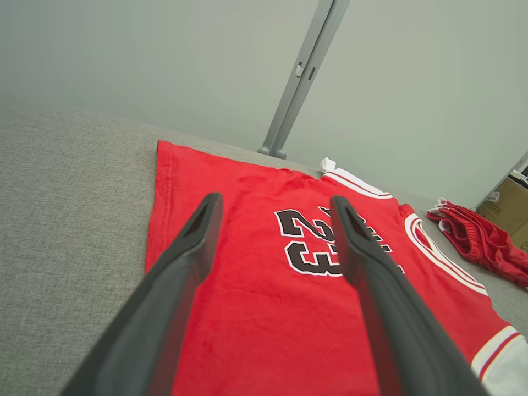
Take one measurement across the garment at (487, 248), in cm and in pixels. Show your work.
Real size ~ 6.5 cm
Edge pixels: (477, 263), (500, 229)
Size in the image = sqrt((500 - 477)**2 + (263 - 229)**2) = 41 px
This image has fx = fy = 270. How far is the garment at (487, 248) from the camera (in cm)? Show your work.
Distance = focal length * real size / size in the image = 270 * 6.5 / 41 = 42.8 cm
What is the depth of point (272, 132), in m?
0.78
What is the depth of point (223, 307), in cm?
20.2
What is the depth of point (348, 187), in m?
0.43
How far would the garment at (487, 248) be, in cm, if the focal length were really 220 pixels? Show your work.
Distance = focal length * real size / size in the image = 220 * 6.5 / 41 = 34.9 cm
